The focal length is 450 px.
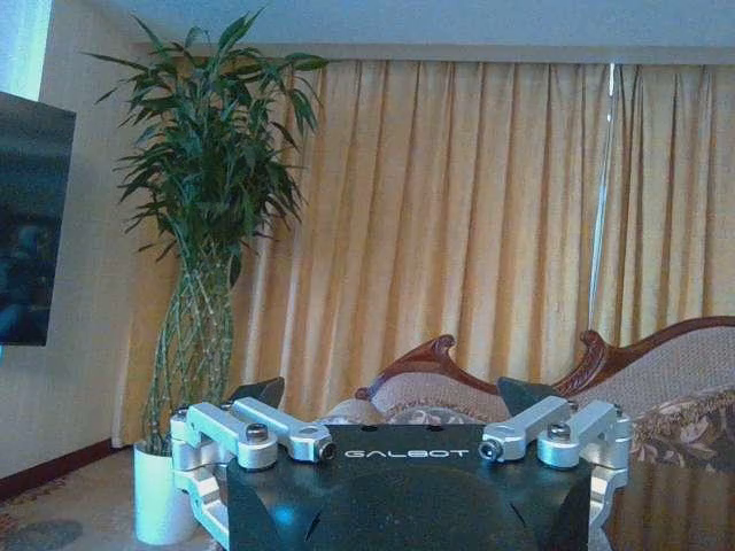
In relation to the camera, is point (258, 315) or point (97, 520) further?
point (258, 315)

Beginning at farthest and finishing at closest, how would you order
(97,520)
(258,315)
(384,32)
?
(258,315) > (384,32) > (97,520)

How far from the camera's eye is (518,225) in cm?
231.0

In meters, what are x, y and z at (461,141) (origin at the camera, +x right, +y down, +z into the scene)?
(0.484, -0.738, 2.386)

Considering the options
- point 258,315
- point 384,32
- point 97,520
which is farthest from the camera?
point 258,315

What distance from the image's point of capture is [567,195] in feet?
7.47

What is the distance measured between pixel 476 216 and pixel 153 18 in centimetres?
185.4

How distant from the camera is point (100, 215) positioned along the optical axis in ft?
7.50

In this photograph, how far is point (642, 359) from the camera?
170.6cm

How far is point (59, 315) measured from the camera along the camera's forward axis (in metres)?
2.10

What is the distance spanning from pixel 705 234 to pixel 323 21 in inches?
83.05

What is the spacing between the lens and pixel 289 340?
2.41 meters

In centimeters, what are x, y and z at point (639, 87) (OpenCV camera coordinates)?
(137.7, -98.9, 229.0)

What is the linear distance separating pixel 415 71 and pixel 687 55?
51.67 inches

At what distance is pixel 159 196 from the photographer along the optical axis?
2069 millimetres

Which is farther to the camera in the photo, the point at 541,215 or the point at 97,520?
the point at 541,215

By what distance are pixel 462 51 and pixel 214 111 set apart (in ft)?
4.17

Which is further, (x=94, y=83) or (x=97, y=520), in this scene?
(x=94, y=83)

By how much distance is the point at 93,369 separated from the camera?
2334 mm

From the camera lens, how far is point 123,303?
2498 millimetres

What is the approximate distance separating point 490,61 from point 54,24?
2.05m

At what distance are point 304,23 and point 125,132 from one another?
3.658 ft

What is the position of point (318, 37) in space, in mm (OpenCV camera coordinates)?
(-253, -1214, 2236)
